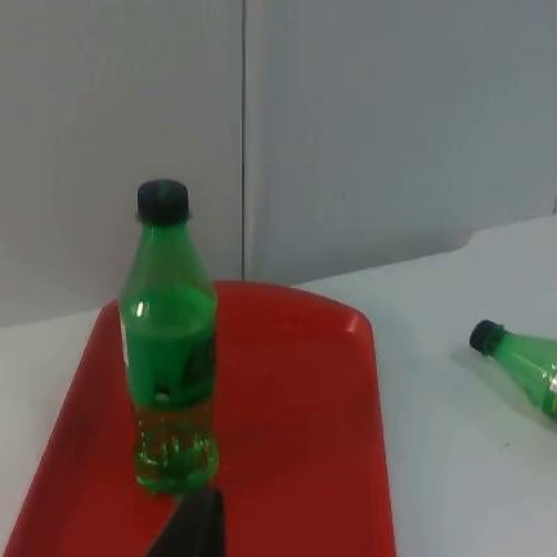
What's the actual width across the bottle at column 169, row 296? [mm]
57 millimeters

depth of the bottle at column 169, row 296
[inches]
18.6 inches

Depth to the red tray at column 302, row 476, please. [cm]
59.1 centimeters

